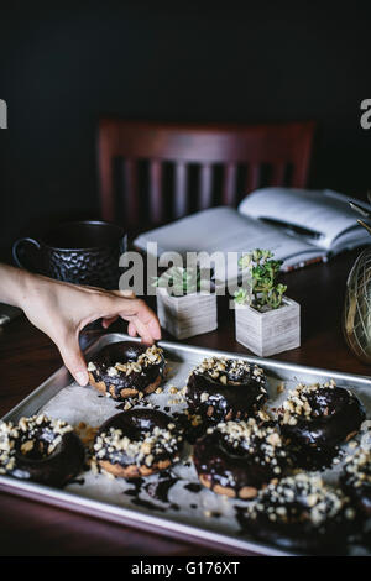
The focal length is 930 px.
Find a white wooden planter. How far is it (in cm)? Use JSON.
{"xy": [268, 328], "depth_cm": 96.5}
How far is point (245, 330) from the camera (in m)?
0.986
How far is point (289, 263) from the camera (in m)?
1.159
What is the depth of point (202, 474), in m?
0.796
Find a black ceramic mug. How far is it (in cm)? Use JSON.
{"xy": [76, 252], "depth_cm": 100.0}
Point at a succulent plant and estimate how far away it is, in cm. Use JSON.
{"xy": [261, 281], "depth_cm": 97.1}
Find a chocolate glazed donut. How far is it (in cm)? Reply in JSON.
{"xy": [240, 458], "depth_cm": 80.3}
